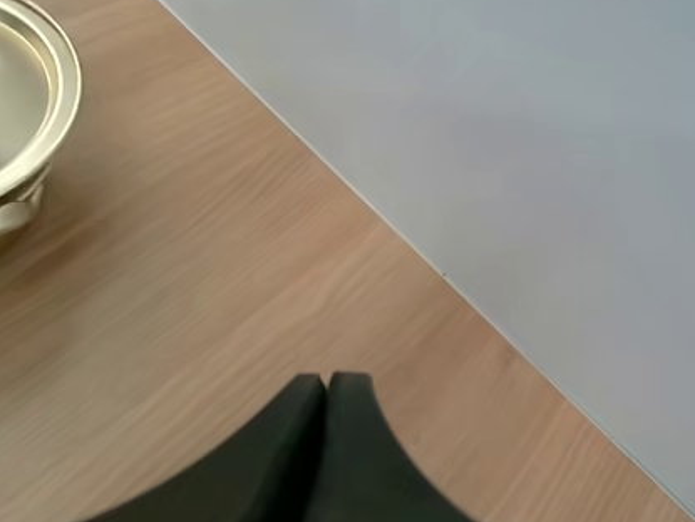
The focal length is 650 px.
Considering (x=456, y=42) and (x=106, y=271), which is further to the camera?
(x=106, y=271)

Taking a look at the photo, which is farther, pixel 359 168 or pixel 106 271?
pixel 359 168

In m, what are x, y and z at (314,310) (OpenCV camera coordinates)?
(-0.021, 0.032, 0.435)

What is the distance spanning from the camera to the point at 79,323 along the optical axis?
397mm

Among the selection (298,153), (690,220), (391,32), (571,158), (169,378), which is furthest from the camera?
(298,153)

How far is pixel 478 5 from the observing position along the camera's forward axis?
31.1 cm

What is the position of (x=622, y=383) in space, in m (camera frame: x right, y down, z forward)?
(0.173, 0.078, 0.401)

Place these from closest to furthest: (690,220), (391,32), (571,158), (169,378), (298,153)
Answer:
(690,220) → (571,158) → (391,32) → (169,378) → (298,153)

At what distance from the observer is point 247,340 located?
41.5cm

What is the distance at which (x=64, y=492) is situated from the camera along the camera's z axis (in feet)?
1.164

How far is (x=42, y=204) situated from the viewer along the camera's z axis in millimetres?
426

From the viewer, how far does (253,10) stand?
1.466 feet

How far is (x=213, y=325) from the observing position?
1.360 ft

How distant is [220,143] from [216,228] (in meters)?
0.072

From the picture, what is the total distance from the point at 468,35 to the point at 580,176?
9.4 cm

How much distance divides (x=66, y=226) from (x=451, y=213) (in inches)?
9.65

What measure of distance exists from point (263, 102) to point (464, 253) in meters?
0.199

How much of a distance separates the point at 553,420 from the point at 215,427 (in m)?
0.221

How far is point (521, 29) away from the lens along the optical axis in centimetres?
30.1

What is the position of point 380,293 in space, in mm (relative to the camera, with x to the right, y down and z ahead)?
(24, 22, 452)

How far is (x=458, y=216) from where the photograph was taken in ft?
1.379

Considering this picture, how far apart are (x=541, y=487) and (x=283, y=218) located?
24.8 cm

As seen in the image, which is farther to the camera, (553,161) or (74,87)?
(74,87)
